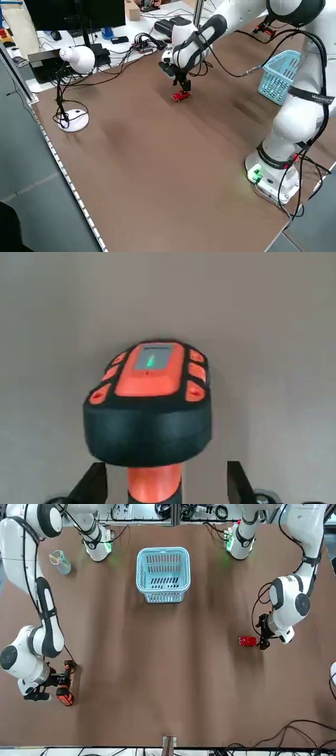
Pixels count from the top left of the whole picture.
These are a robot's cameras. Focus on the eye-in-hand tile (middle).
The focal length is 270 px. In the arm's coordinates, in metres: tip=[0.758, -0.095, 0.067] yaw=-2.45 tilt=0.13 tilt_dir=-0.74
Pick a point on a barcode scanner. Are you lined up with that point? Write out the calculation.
Barcode scanner: pixel (149, 409)
Where the gripper would land: (168, 468)
Offset right in the image ≈ -0.006 m
Offset up in the image ≈ 0.039 m
Image right, in the arm's axes = (cos(yaw), sin(yaw)) = (cos(-2.45), sin(-2.45)) = (-0.770, -0.638)
Image up, in the arm's axes = (-sin(yaw), cos(yaw)) = (0.638, -0.770)
Move = offset right × image right + offset up × image up = -0.006 × (-0.770, -0.638) + 0.039 × (0.638, -0.770) = (0.030, -0.026) m
New position = tip + move = (0.758, -0.095) + (0.030, -0.026) = (0.788, -0.121) m
Distance to move = √(0.030² + (-0.026)²) = 0.040 m
Lined up (within 0.02 m)? 0.040 ≥ 0.02, so no
